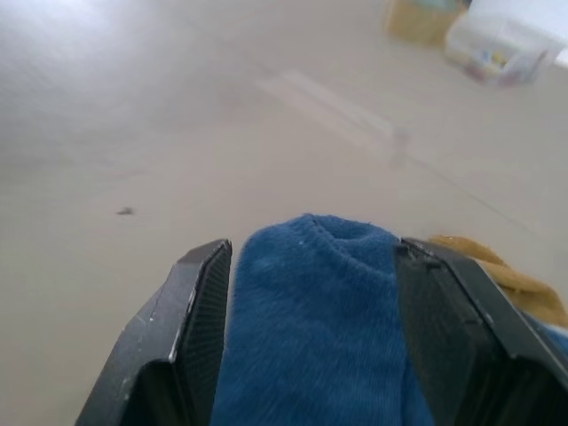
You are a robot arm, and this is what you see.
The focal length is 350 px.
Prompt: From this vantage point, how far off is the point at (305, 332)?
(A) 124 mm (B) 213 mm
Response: A

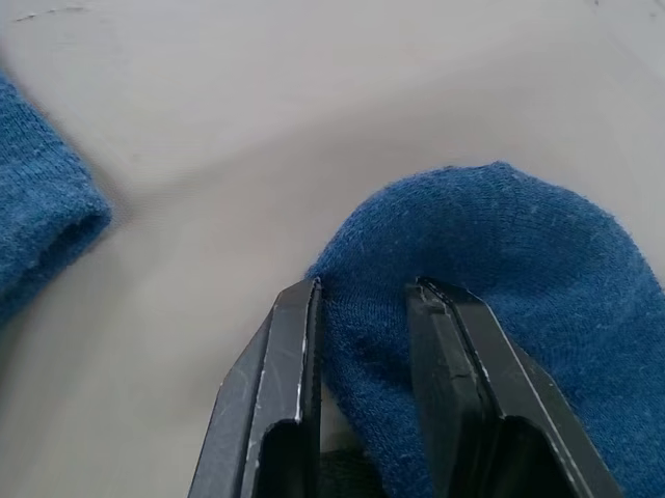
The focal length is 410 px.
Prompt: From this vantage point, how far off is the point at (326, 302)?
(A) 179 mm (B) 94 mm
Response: B

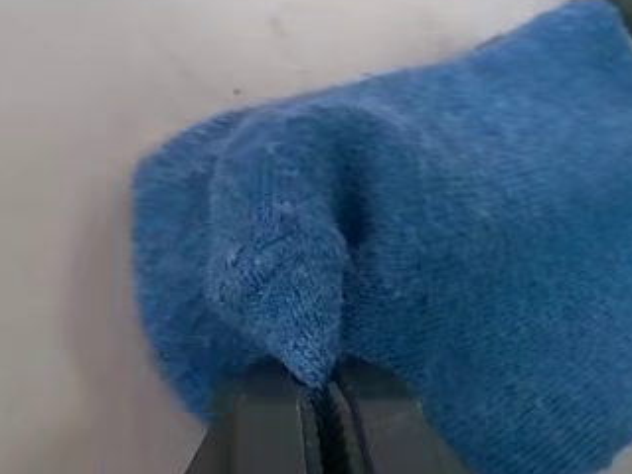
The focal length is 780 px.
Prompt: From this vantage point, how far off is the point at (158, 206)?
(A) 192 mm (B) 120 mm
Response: B

